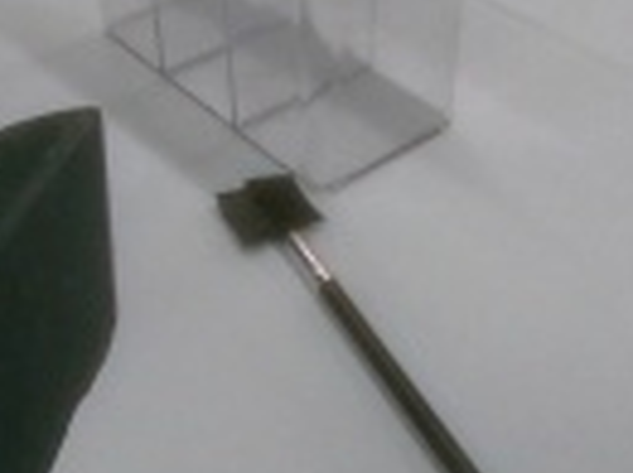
Of the brush at 413,412 and the surface at 137,200, the camera is closer to the brush at 413,412.
The surface at 427,185 sits 31.6 cm from the camera.
From the lens, the surface at 171,253 is about 29.5 cm away.
From the lens, the surface at 335,152 is about 30.7 cm away.
The Euclidean distance from the brush at 413,412 to the surface at 287,349 measures 3.7 cm.
From where the picture was taken, the surface at 519,45 is about 37.2 cm away.
As for the surface at 287,349 and the surface at 408,190, the farther away is the surface at 408,190.
